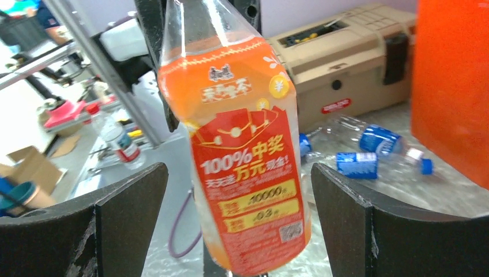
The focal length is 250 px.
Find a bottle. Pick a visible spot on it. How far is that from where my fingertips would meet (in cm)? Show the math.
Where the fingertips would meet: pixel (239, 168), depth ~ 14.9 cm
Bottle: pixel (226, 86), depth ~ 10.9 cm
Ahead = object depth - fingertip depth = 10.9 - 14.9 = -4.0 cm
Right of the fingertips ~ -0.4 cm
Down from the fingertips ~ -4.1 cm
Distance = sqrt(ahead**2 + right**2 + down**2) = sqrt((-4.0)**2 + (-0.4)**2 + (-4.1)**2) = 5.7 cm
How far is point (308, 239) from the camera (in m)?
0.15
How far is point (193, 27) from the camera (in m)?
0.12
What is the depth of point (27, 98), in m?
2.94
